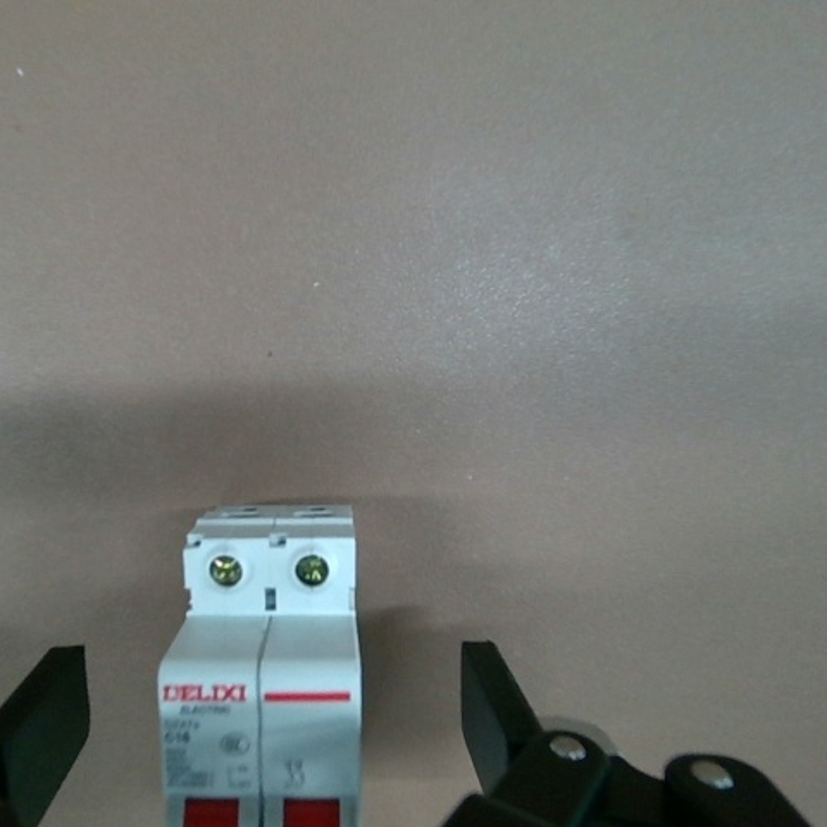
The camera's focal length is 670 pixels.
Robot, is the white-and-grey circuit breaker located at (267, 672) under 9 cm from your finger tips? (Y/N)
Y
